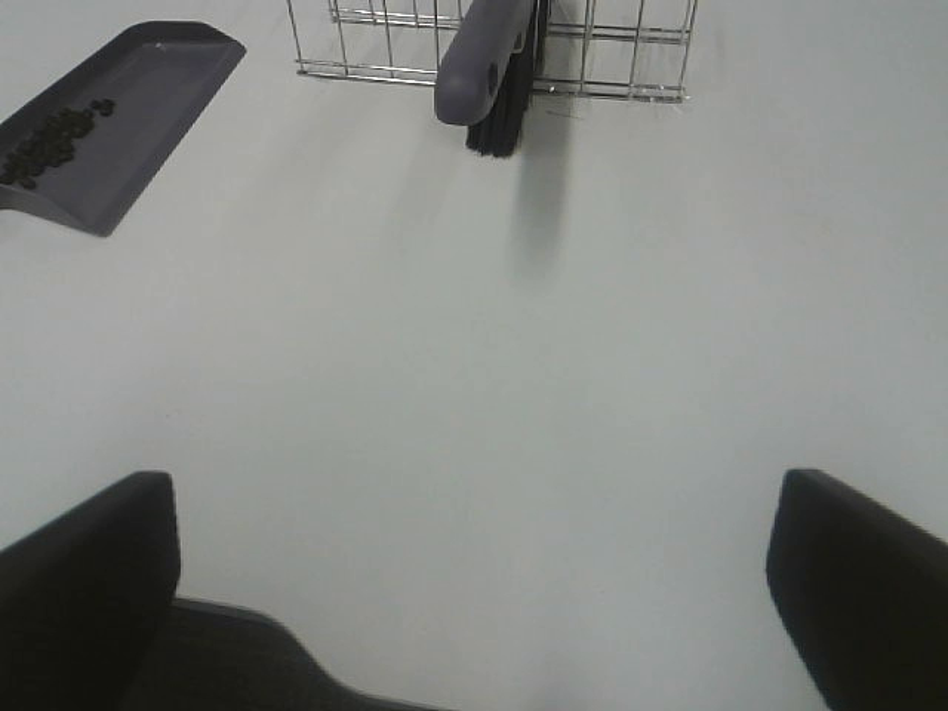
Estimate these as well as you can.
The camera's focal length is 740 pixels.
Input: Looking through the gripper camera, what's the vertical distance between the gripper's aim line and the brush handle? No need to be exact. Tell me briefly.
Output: That's 8 cm up, gripper frame.
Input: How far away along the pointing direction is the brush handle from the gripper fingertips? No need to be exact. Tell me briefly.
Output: Roughly 30 cm ahead of the tips.
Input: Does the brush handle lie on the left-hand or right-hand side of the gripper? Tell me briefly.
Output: I'm going with right.
